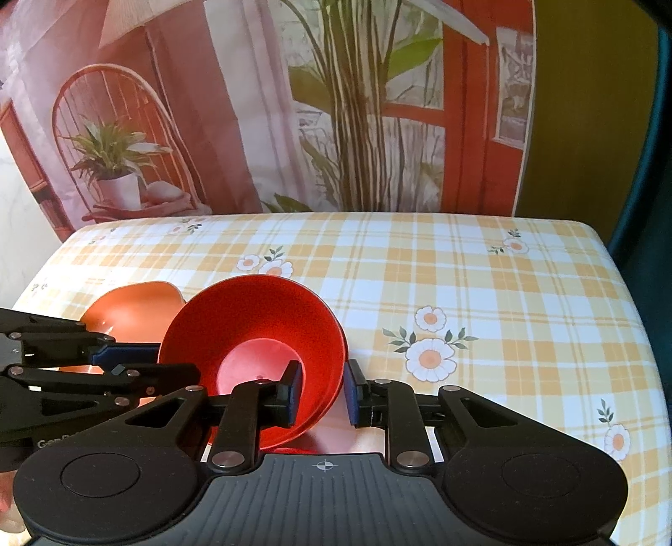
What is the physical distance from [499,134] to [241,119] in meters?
0.353

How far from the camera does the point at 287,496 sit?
47 mm

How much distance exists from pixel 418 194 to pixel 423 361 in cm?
25.9

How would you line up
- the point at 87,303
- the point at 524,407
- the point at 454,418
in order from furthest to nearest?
the point at 87,303 > the point at 524,407 > the point at 454,418

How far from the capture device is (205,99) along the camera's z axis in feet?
1.225

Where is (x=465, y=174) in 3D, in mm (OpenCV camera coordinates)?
(184, -155, 357)

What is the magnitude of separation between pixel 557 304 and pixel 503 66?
10.57 inches

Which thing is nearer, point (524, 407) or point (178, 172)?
point (524, 407)

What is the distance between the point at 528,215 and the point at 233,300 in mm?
408

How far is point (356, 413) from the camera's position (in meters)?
0.100

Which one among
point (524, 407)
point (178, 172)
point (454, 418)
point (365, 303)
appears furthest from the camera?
point (178, 172)

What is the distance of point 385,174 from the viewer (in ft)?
1.321

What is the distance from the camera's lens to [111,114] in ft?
1.331

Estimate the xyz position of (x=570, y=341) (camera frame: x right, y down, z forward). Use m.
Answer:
(0.217, 0.042, 0.210)

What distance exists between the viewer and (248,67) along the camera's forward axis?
327 millimetres

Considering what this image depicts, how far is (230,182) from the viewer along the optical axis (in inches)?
19.41

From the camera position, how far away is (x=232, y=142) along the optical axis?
430 mm

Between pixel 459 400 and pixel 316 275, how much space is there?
246mm

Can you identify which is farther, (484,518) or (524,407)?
(524,407)

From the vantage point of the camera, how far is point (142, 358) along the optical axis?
17.0 centimetres

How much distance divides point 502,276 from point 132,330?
376 millimetres

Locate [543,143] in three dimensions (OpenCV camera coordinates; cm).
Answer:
(27.8, -19.1, 29.0)
